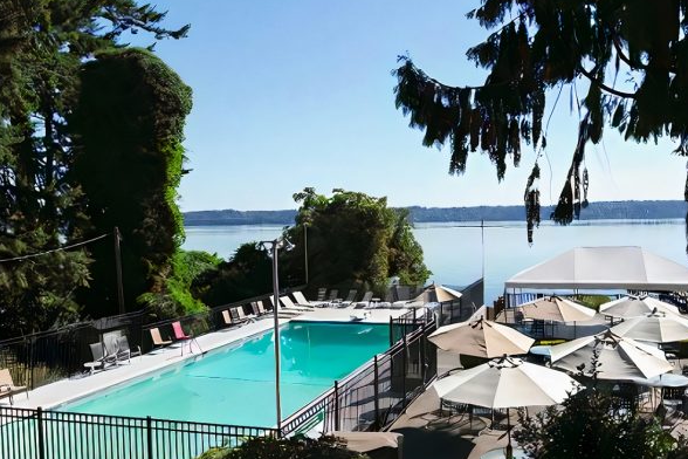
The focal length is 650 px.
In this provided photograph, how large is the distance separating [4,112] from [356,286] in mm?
16879

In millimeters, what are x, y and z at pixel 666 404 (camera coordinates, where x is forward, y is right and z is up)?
(12826, 6749, -3685)

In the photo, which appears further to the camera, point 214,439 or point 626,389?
point 626,389

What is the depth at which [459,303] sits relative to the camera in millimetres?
24427

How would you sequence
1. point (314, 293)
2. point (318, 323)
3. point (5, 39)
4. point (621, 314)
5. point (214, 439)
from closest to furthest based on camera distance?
point (214, 439)
point (621, 314)
point (5, 39)
point (318, 323)
point (314, 293)

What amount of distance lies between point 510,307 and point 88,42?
2285cm

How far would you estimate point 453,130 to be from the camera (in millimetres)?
7402

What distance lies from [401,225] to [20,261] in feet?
62.6

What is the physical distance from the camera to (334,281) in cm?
3451

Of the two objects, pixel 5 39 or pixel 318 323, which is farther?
pixel 318 323

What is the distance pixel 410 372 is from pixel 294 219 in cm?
2218

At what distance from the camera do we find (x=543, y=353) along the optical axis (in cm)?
1677

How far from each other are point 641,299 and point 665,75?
1603 cm

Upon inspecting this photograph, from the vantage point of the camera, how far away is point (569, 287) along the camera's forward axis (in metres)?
21.6

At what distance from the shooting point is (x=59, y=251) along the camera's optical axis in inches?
935

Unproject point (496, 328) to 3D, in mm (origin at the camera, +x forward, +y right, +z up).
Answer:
(14141, 3419, -2207)

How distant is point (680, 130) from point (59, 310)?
23.0 metres

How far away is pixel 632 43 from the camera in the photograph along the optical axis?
3960 millimetres

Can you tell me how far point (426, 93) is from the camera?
745 cm

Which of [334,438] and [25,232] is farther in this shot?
[25,232]

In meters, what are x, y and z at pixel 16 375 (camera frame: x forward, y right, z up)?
(18.14, -8.19, -3.71)

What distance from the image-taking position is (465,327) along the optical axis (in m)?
14.4

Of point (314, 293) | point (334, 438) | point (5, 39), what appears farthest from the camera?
point (314, 293)
